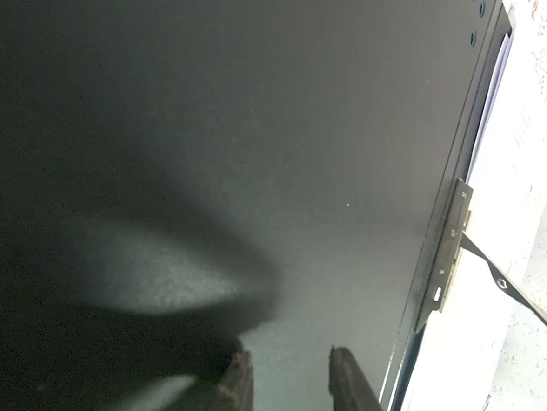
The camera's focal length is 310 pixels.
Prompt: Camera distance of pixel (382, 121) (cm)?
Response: Estimated at 11.5 cm.

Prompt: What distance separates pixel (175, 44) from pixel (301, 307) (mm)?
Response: roughly 82 mm

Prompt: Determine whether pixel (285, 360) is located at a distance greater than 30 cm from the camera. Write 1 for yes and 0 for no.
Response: 0

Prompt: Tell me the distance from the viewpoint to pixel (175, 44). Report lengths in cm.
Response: Around 6.1 cm.

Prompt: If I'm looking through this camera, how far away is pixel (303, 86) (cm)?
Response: Maybe 8.5 cm.

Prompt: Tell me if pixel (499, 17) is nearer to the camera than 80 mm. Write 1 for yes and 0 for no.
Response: 0

